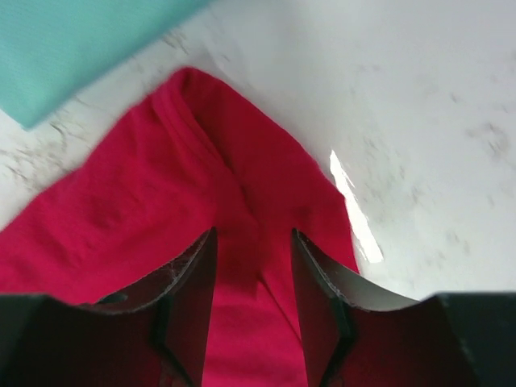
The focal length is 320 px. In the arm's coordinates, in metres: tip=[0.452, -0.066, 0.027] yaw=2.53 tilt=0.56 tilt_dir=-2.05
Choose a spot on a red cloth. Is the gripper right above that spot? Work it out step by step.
Red cloth: pixel (194, 160)
Where the gripper would land: (253, 231)
Offset right in the picture ≈ -0.026 m
Offset up in the picture ≈ 0.037 m
Picture right, in the arm's axes = (cos(yaw), sin(yaw)) = (cos(2.53), sin(2.53)) = (-0.819, 0.574)
Picture up, in the arm's axes = (-sin(yaw), cos(yaw)) = (-0.574, -0.819)
Move = offset right × picture right + offset up × picture up = -0.026 × (-0.819, 0.574) + 0.037 × (-0.574, -0.819) = (0.000, -0.045) m
Goal = tip + move = (0.452, -0.066) + (0.000, -0.045) = (0.452, -0.111) m
Distance to move = √(0.000² + (-0.045)²) = 0.045 m
Lined up (within 0.02 m)? 0.045 ≥ 0.02, so no
